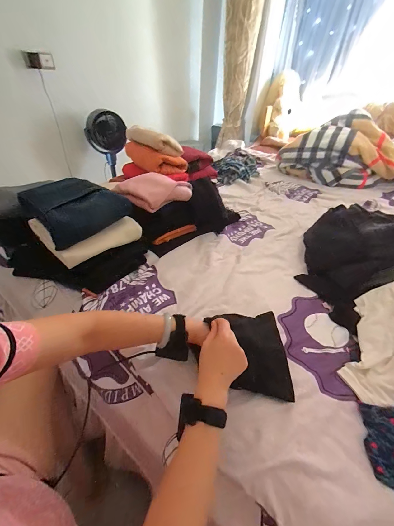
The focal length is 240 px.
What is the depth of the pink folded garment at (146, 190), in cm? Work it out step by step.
Edge pixels: (111, 189), (192, 195)
Actual size ≈ 28.4 cm
Size in the image = √((192 − 111)² + (195 − 189)²) = 81 px
Depth = focal length × actual size / size in the image = 240 × 28.4 / 81 = 84.1 cm
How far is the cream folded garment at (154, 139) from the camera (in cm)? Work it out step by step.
Edge pixels: (126, 130), (183, 150)
Actual size ≈ 26.1 cm
Size in the image = √((183 − 126)² + (150 − 130)²) = 60 px
Depth = focal length × actual size / size in the image = 240 × 26.1 / 60 = 104.4 cm
